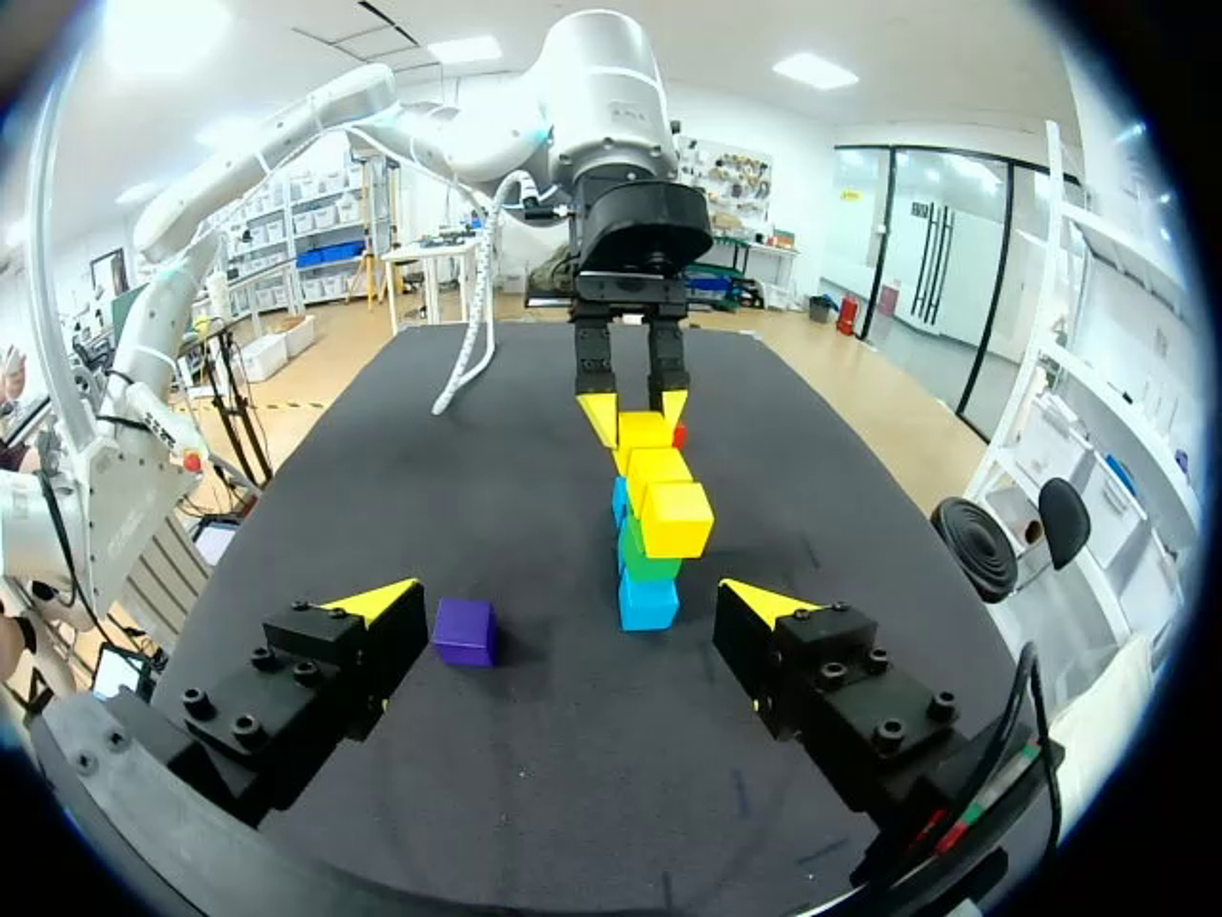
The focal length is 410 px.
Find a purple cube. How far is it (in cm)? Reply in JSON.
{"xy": [464, 635], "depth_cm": 19.1}
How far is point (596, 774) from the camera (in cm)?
15.4
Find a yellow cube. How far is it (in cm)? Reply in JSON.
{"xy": [676, 516], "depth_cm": 19.3}
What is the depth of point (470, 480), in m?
0.343
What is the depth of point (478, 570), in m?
0.264
